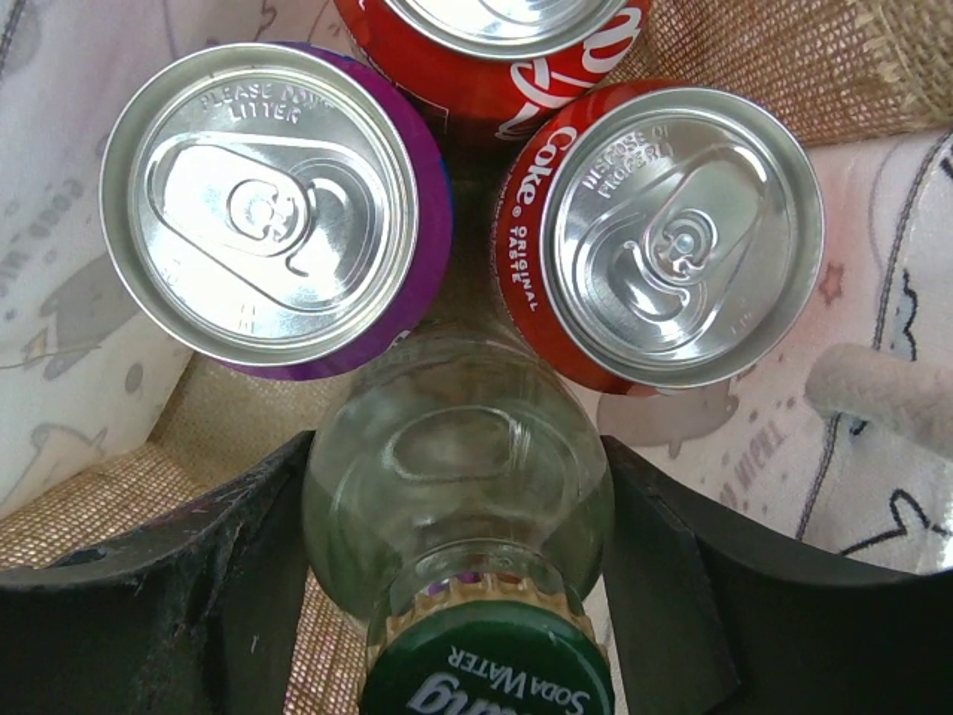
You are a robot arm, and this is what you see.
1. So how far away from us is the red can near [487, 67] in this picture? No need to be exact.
~0.10 meters.
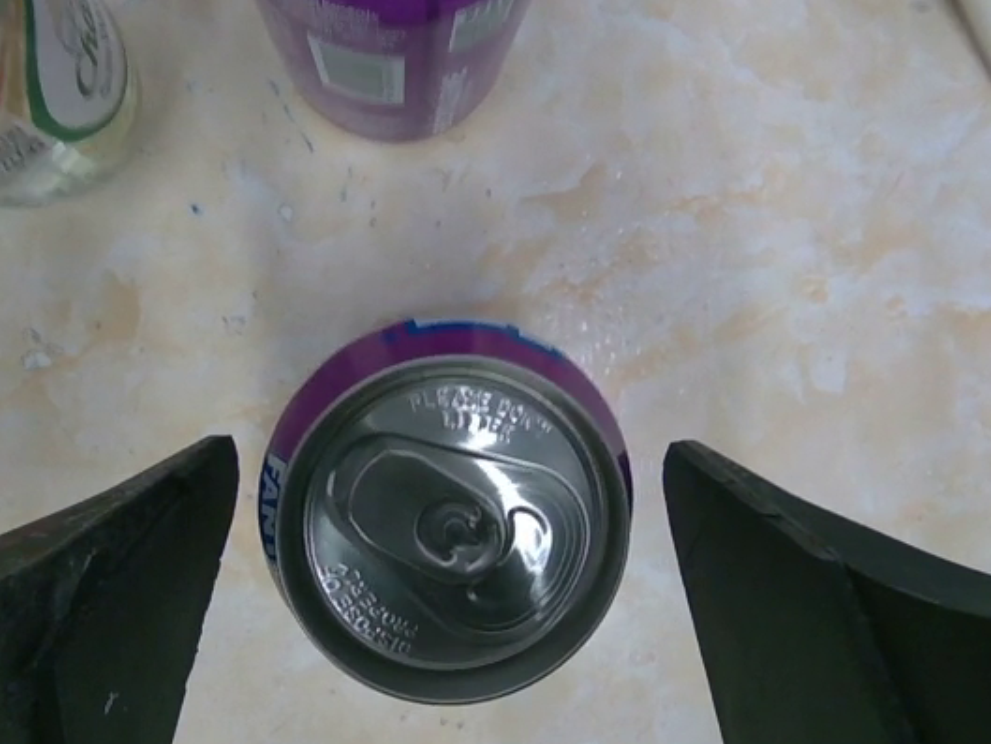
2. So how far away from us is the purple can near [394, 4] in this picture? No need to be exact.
~0.12 meters.
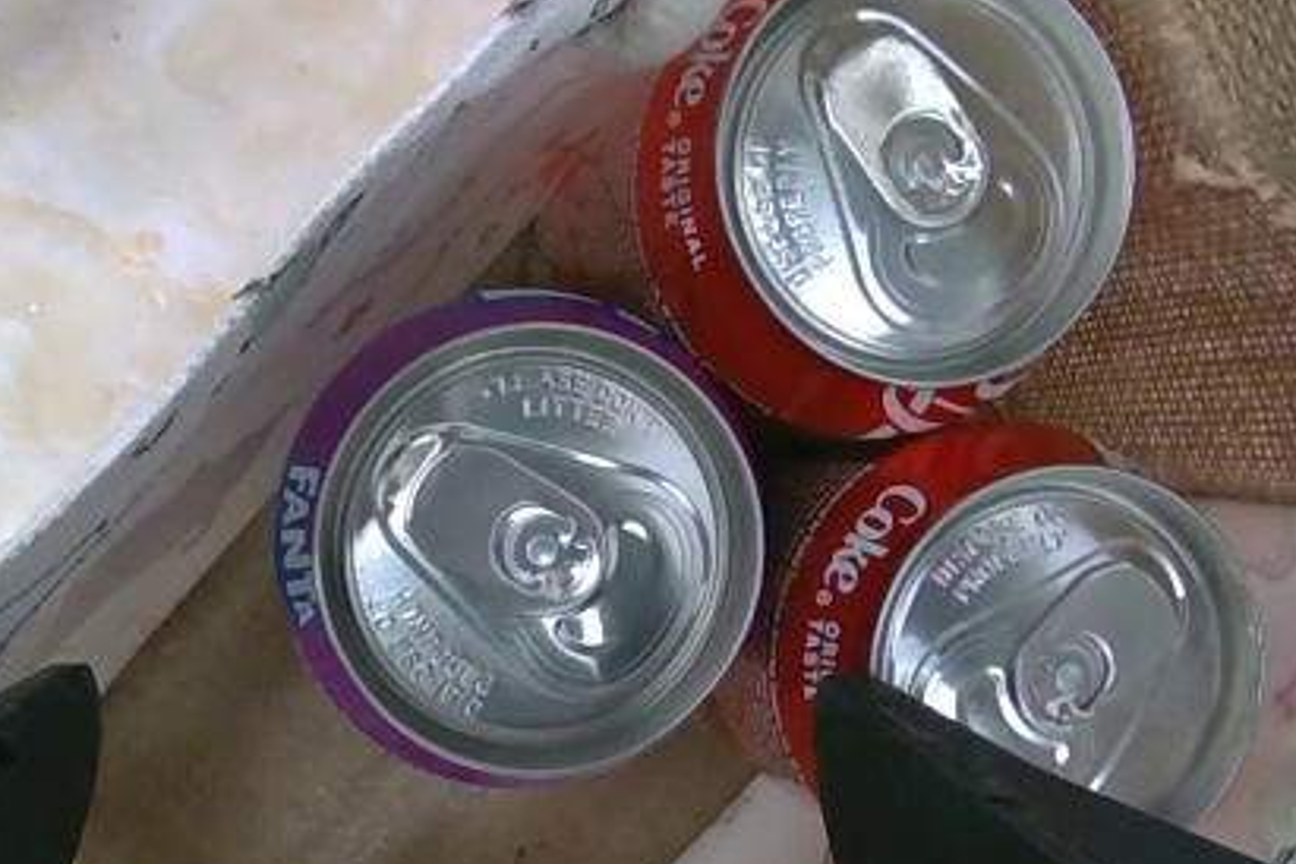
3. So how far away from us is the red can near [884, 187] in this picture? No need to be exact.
~0.15 meters.
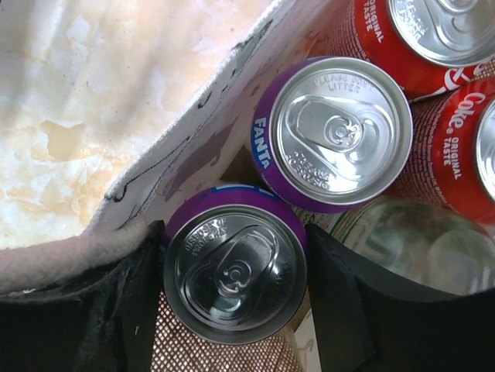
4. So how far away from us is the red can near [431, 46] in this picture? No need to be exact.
~0.11 meters.
